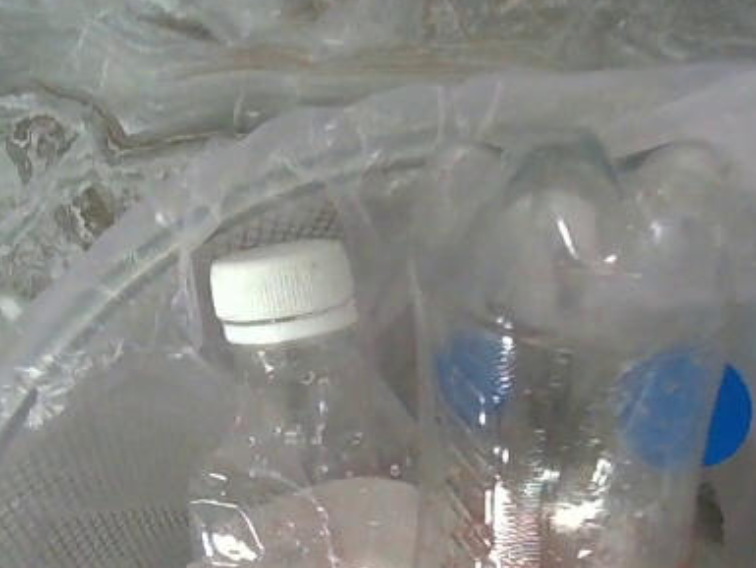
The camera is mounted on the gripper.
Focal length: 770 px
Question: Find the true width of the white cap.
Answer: 2.2 centimetres

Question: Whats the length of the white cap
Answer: 3.2 centimetres

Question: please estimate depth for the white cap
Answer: 16.9 centimetres

